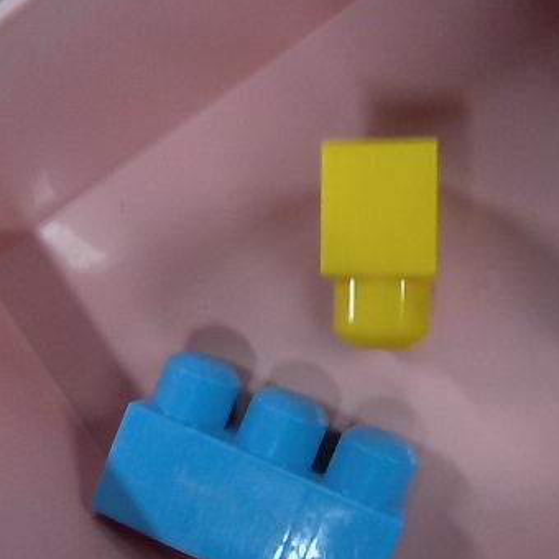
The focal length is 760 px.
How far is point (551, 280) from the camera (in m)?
0.26
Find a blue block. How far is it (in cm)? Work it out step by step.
Location: (235, 497)
Edge pixels: (122, 423), (396, 540)
Size in the image = √((396 − 122)² + (540 − 423)²) = 298 px
Physical size ≈ 9.5 cm
Distance = focal length × physical size / size in the image = 760 × 9.5 / 298 = 24.2 cm
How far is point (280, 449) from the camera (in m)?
0.24
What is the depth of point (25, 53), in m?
0.19
